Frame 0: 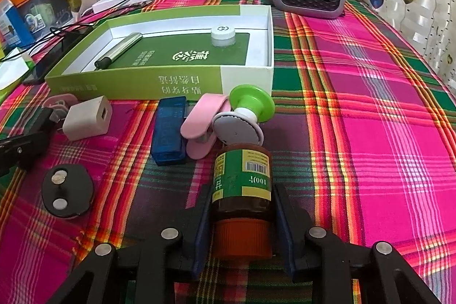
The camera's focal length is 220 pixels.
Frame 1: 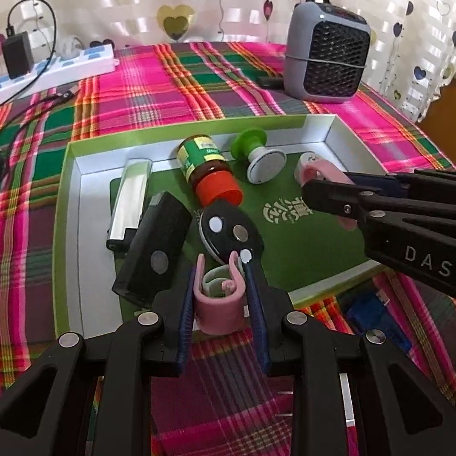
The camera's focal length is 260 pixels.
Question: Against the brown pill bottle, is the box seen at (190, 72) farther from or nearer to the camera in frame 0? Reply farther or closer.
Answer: Farther.

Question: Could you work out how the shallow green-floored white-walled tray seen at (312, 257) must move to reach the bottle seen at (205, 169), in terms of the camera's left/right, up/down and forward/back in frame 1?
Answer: Left 72 millimetres; up 59 millimetres; forward 1 millimetre.

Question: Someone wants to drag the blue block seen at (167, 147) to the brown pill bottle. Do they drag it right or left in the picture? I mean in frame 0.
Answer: Right.

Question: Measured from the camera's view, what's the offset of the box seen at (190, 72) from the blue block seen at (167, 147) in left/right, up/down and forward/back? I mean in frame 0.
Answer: Right 8 millimetres; up 53 millimetres; forward 22 millimetres.

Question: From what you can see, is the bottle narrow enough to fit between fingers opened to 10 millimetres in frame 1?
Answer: No.

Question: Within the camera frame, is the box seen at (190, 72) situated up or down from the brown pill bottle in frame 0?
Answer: Up.

